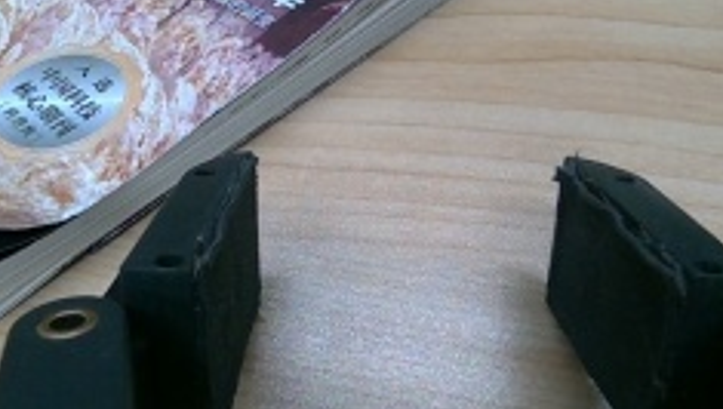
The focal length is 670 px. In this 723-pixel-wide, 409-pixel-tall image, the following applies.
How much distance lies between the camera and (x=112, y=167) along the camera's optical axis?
0.360ft

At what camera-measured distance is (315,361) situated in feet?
0.334

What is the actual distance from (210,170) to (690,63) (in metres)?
0.107

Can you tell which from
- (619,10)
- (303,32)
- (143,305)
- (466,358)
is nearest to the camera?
(143,305)

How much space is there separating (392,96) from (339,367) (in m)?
0.057

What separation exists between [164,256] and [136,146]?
4.9cm

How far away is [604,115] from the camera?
13.2 centimetres

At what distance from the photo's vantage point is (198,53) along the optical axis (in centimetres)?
12.5

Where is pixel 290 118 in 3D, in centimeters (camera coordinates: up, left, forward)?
(1.7, 1.4, 13.0)

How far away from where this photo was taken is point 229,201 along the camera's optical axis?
82mm

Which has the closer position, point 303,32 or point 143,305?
point 143,305

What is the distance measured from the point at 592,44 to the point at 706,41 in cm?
2.5

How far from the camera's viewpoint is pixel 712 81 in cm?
13.8

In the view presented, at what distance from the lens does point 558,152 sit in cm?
12.6

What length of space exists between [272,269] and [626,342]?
0.057 metres

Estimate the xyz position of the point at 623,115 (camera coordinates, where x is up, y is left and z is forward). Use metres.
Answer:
(0.018, -0.052, 0.132)

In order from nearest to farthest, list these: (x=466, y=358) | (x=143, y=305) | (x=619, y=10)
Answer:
(x=143, y=305)
(x=466, y=358)
(x=619, y=10)

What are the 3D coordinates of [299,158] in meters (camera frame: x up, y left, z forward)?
(0.009, 0.011, 0.125)

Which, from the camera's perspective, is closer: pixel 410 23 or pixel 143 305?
pixel 143 305

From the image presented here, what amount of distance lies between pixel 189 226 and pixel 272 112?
5.6 centimetres

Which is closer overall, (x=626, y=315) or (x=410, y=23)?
(x=626, y=315)

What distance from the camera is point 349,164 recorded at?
12.4 centimetres

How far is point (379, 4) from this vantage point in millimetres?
135
